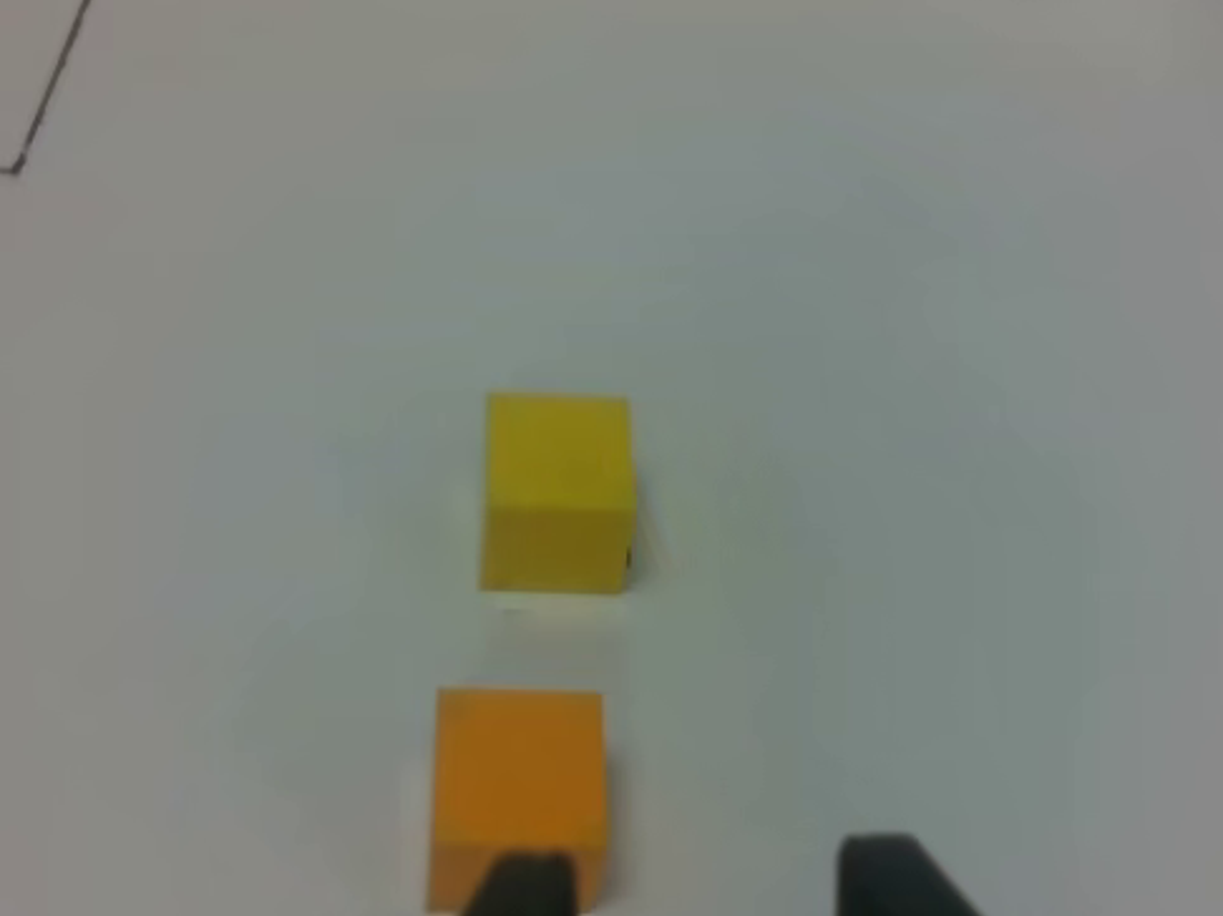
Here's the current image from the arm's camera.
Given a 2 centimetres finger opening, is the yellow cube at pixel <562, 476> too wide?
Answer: yep
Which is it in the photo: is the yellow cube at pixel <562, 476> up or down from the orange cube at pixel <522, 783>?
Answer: up
